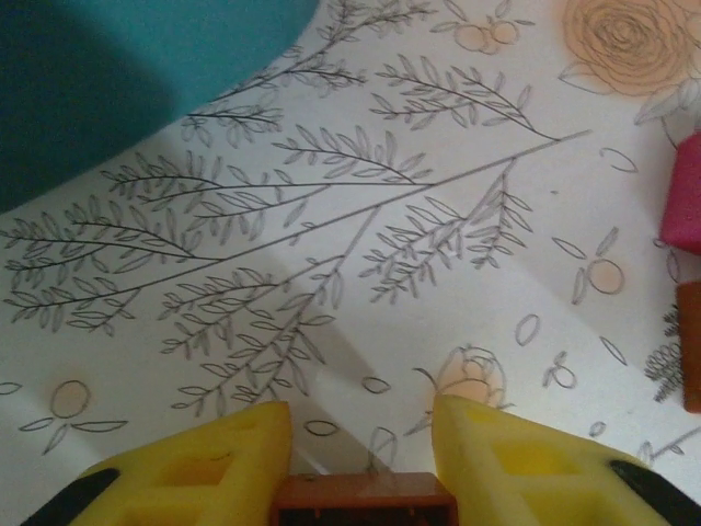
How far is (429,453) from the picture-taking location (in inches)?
3.80

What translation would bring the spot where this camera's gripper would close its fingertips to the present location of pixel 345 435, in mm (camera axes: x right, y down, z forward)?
(-4, 5, 3)

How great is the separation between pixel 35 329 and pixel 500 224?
0.116m

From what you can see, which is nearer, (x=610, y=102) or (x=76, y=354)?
(x=76, y=354)

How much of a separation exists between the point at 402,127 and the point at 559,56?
0.175 feet

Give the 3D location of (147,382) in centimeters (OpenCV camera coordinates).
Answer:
(-4.8, 2.7, 9.7)

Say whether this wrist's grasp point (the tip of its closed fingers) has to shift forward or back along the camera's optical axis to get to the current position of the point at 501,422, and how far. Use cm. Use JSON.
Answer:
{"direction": "back", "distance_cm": 1.7}

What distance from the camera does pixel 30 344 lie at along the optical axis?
9.8 centimetres

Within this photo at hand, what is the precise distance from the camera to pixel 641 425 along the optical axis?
100 millimetres

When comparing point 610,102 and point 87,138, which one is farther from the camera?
point 610,102

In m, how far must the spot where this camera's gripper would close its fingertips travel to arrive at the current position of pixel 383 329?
0.021

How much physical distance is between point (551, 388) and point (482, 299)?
0.026m

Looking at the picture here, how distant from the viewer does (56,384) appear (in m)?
0.096

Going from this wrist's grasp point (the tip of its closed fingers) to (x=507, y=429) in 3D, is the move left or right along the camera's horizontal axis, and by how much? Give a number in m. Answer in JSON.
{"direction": "right", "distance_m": 0.025}

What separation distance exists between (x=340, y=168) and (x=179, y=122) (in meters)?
0.045

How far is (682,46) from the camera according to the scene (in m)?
0.127

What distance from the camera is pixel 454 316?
10.4 centimetres

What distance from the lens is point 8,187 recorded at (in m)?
0.091

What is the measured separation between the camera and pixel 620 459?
64mm

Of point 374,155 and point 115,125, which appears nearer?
point 115,125

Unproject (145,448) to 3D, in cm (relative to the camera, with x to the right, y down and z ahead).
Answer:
(-3.5, 3.1, 7.0)

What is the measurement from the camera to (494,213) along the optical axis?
11.1cm

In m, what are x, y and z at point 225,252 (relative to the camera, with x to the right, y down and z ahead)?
(-0.032, -0.003, 0.106)

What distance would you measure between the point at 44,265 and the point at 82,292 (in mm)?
12

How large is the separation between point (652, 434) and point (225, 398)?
0.100 meters
